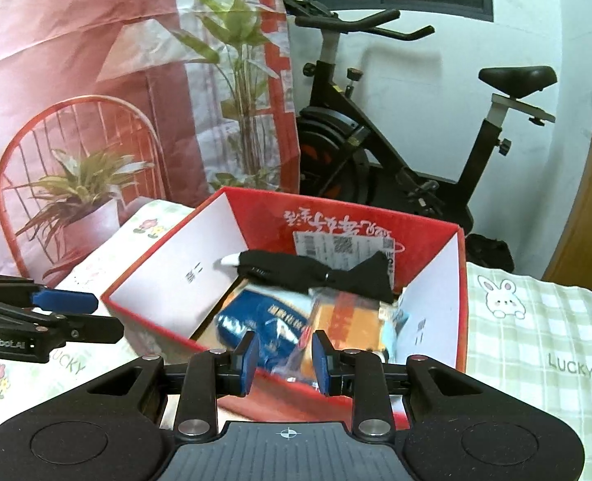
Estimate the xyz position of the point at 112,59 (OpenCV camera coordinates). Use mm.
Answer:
(-377, -392, 475)

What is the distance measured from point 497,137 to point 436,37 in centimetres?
49.5

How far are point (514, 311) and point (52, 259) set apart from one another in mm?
860

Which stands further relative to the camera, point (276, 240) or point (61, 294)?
point (276, 240)

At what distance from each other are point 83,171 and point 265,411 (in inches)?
23.32

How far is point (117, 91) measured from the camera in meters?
0.517

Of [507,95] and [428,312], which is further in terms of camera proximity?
[507,95]

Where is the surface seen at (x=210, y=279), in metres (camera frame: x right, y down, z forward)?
(-0.108, 0.048, 0.377)

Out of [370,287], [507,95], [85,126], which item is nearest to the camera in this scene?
[370,287]

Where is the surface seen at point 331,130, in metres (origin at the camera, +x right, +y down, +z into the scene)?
(0.128, -0.395, 1.051)

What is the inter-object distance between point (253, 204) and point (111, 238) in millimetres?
377

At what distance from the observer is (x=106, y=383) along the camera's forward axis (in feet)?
0.208

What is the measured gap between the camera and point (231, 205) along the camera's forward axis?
1.372 feet

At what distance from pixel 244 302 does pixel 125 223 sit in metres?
0.489

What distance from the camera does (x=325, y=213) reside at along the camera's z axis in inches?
14.40

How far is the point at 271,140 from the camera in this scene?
3.134 feet

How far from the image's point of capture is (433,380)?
0.069 m

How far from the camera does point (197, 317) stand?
1.152 feet

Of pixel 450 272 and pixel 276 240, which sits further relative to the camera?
pixel 276 240

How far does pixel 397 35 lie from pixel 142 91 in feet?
2.959

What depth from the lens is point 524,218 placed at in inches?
39.62

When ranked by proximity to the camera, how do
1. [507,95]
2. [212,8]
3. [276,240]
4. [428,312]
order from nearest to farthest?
1. [428,312]
2. [276,240]
3. [212,8]
4. [507,95]

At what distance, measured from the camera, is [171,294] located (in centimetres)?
32.1
